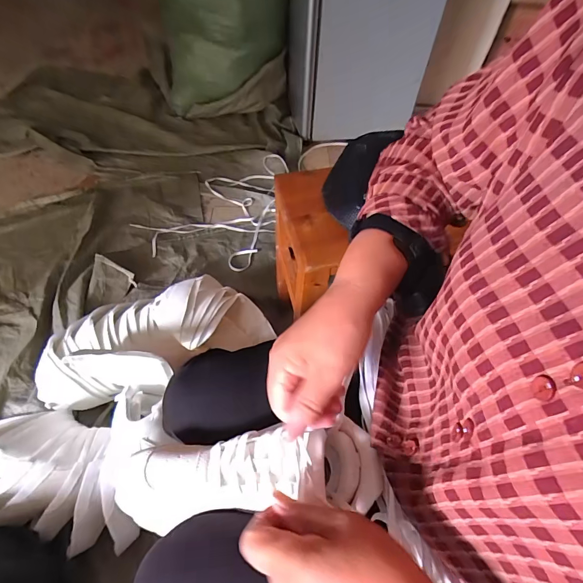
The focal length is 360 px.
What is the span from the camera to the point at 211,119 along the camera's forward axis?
5.237ft

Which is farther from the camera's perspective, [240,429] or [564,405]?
[240,429]

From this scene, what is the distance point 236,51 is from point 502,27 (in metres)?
1.097

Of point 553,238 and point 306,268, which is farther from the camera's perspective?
point 306,268

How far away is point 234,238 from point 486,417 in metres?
1.036

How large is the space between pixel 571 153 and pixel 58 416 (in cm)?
88.4

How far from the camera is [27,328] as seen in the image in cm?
93.4

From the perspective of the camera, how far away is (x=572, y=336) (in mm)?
181

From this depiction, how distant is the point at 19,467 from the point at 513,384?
77.3cm

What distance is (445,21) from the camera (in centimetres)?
122.8

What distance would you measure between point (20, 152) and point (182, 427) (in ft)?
4.856

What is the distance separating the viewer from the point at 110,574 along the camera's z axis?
2.121 feet

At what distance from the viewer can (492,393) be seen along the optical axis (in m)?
0.220

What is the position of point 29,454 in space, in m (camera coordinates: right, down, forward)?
(-0.467, 0.290, 0.647)

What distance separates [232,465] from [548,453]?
24.2 cm

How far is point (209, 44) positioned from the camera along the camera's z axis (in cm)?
138.9

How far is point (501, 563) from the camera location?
230 millimetres

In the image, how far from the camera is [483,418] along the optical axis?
226 mm

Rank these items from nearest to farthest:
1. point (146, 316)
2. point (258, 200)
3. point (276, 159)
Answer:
1. point (146, 316)
2. point (258, 200)
3. point (276, 159)

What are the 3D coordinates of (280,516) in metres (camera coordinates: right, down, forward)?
(-0.008, 0.166, 0.269)

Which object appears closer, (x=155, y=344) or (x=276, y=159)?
(x=155, y=344)

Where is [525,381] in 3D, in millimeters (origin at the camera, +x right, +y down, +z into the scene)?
(128, 49, 199)

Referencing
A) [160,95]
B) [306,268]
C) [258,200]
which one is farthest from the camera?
[160,95]
